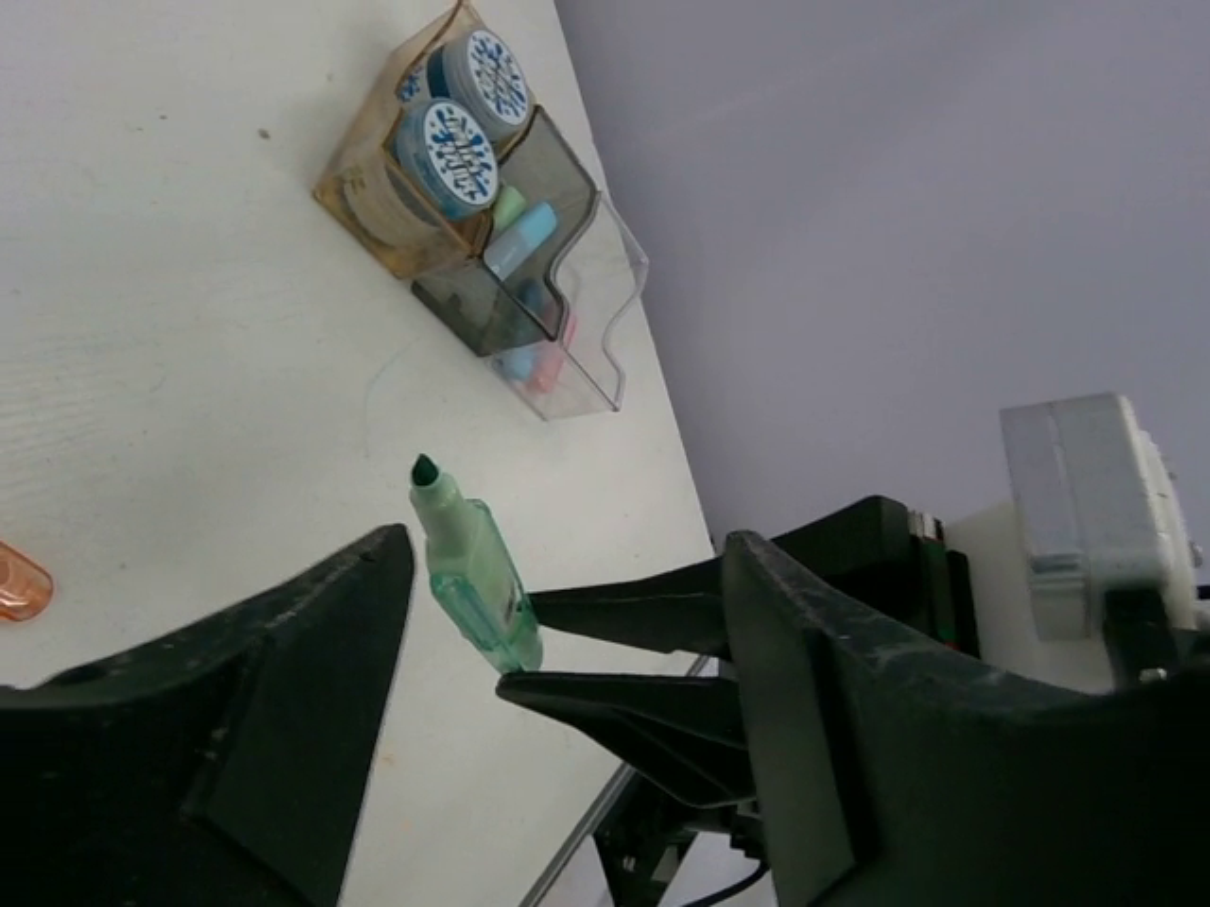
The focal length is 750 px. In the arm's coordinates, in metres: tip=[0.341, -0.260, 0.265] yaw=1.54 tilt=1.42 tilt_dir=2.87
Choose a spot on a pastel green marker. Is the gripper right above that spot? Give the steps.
Pastel green marker: at (477, 586)
Where the gripper would land: (28, 642)
Gap right in the image ~ 0.016 m
Gap up in the image ~ -0.001 m
Image right, in the arm's axes = (cos(yaw), sin(yaw)) = (cos(1.54), sin(1.54)) = (0.031, 1.000)
Image up, in the arm's axes = (-sin(yaw), cos(yaw)) = (-1.000, 0.031)
Move = gap right * image right + gap up * image up = 0.016 * (0.031, 1.000) + (-0.001) * (-1.000, 0.031) = (0.001, 0.016) m
New position = tip + move = (0.341, -0.260) + (0.001, 0.016) = (0.342, -0.244) m
Length of the move = sqrt(0.001**2 + 0.016**2) = 0.016 m
Lined up (within 0.02 m)? 0.016 < 0.02, so yes
